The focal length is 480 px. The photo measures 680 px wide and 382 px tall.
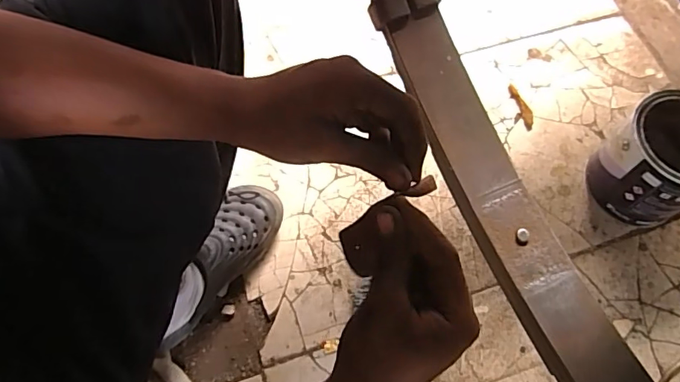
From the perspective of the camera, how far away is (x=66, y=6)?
0.37 meters

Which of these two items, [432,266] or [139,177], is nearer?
[432,266]

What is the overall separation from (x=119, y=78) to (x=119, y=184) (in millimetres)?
103

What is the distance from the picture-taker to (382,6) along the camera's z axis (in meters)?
0.49

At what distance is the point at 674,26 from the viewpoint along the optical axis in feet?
2.80

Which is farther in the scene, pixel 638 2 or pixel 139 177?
pixel 638 2

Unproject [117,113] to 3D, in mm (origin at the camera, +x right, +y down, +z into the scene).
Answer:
(-137, -49, 319)

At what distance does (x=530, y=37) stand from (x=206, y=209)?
2.283ft

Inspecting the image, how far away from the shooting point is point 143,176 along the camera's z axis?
39.5 cm

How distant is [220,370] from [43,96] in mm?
451

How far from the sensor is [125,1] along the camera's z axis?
1.204ft

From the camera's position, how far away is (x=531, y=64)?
0.83 m

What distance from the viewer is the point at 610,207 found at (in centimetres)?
69.8

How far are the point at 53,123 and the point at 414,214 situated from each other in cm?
23.5

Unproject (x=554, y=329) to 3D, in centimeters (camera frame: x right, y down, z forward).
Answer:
(19.5, 12.6, 41.8)

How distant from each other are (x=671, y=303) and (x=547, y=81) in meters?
0.41

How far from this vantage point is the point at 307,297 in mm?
688

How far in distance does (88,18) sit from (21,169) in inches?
4.59

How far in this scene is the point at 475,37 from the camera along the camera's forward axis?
2.809 feet

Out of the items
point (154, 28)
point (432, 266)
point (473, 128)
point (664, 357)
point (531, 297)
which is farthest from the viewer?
point (664, 357)

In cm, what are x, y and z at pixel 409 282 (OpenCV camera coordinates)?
(4.4, 5.7, 29.9)

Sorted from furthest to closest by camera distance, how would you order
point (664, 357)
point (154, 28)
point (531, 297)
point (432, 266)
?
1. point (664, 357)
2. point (531, 297)
3. point (154, 28)
4. point (432, 266)
